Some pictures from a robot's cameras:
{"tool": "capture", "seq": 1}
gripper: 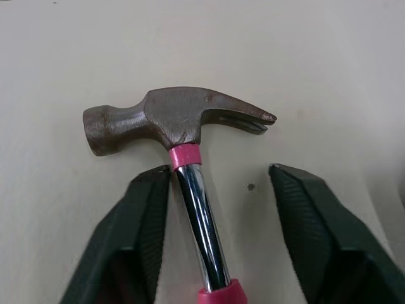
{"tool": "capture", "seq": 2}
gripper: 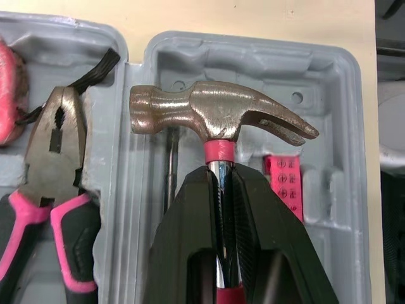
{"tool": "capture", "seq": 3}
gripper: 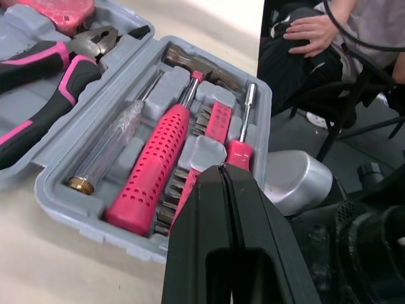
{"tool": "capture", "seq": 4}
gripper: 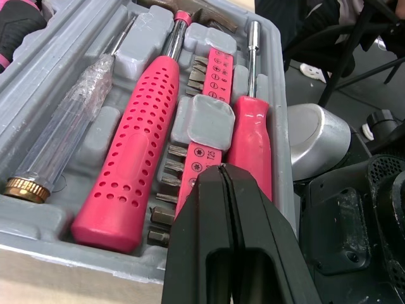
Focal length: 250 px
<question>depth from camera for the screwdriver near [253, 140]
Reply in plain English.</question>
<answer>Measured from the camera, the screwdriver near [253, 140] is 12.6 cm away.</answer>
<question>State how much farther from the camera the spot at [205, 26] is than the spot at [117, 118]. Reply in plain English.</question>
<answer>The range offset of the spot at [205, 26] beyond the spot at [117, 118] is 5.3 cm.</answer>
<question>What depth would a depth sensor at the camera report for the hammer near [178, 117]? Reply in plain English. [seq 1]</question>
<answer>The distance from the camera to the hammer near [178, 117] comes out to 10.2 cm.</answer>
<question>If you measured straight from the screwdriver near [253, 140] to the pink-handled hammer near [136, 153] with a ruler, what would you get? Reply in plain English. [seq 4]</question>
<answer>The segment joining the screwdriver near [253, 140] and the pink-handled hammer near [136, 153] has a length of 5.9 cm.</answer>
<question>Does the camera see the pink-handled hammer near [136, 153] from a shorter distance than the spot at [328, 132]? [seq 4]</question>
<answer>Yes</answer>
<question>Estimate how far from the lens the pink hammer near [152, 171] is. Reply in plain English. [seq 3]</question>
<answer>The pink hammer near [152, 171] is at a depth of 14.8 cm.</answer>
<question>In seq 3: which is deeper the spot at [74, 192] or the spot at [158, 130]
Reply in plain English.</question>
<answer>In terms of distance to the camera, between the spot at [74, 192] and the spot at [158, 130] the larger belongs to the spot at [158, 130].</answer>
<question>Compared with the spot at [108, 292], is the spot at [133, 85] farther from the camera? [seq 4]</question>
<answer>Yes</answer>
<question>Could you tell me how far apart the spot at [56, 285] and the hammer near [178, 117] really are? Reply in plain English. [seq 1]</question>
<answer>The real-world distance between the spot at [56, 285] and the hammer near [178, 117] is approximately 8.0 cm.</answer>
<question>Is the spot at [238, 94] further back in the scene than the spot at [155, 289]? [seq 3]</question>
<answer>Yes</answer>
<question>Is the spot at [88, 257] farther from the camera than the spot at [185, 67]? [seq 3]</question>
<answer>No</answer>
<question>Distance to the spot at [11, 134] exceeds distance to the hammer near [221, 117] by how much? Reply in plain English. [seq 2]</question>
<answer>From the camera, the spot at [11, 134] is more distant than the hammer near [221, 117] by 3.1 cm.</answer>
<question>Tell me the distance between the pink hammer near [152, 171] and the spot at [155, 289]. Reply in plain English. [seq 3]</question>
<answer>A string stretched from the pink hammer near [152, 171] to the spot at [155, 289] would measure 6.3 cm.</answer>
